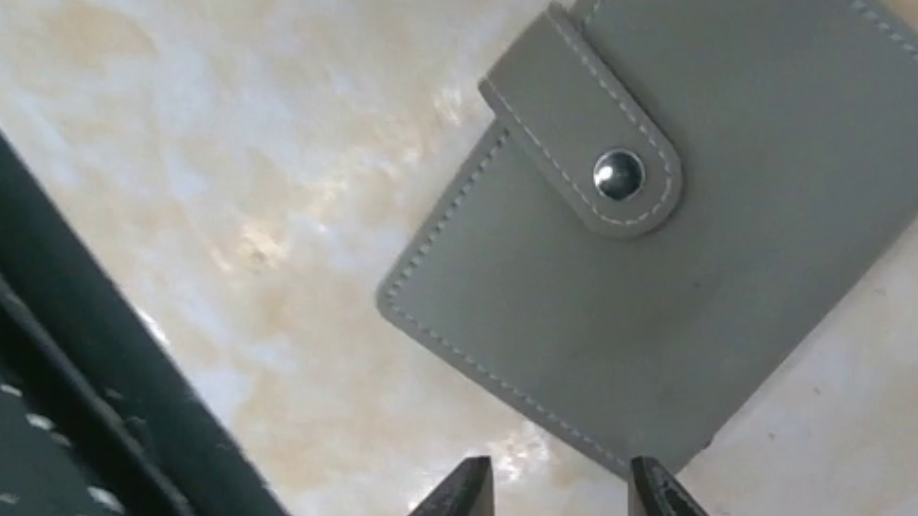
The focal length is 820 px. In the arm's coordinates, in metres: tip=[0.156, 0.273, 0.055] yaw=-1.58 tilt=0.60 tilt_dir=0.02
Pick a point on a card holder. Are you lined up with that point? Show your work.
Card holder: at (689, 258)
Going straight down, the gripper lands at: (565, 424)
Offset right in the picture: about 0.025 m
Offset up in the picture: about 0.036 m
Picture right, in the arm's axes = (cos(yaw), sin(yaw)) = (cos(-1.58), sin(-1.58)) = (-0.009, -1.000)
Picture up, in the arm's axes = (-sin(yaw), cos(yaw)) = (1.000, -0.009)
Move = offset right * picture right + offset up * picture up = 0.025 * (-0.009, -1.000) + 0.036 * (1.000, -0.009) = (0.036, -0.025) m
Target = tip + move = (0.156, 0.273) + (0.036, -0.025) = (0.192, 0.248) m
Length of the move = sqrt(0.036^2 + (-0.025)^2) = 0.044 m
Lined up (within 0.02 m)? 0.044 >= 0.02, so no
